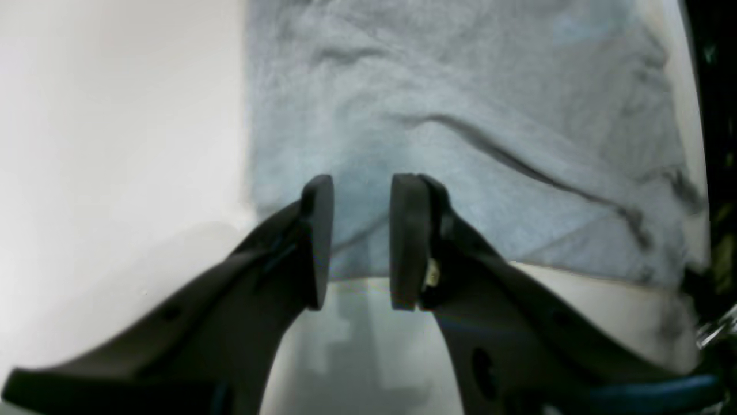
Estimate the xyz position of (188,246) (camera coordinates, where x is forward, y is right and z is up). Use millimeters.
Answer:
(147, -88, -17)

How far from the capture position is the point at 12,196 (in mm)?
116

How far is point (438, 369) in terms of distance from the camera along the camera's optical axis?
223 millimetres

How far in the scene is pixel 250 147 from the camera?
0.548 ft

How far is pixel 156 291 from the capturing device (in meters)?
0.141

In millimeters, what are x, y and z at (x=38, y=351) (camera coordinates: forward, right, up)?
(120, -133, -55)

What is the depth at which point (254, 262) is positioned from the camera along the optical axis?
75mm

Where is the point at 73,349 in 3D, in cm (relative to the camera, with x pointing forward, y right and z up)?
(12.6, -12.4, -5.7)

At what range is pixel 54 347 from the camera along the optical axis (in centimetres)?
12.3

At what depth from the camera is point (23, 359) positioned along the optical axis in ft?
0.386

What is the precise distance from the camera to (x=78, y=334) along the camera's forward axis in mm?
127

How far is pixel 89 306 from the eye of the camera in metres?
0.129
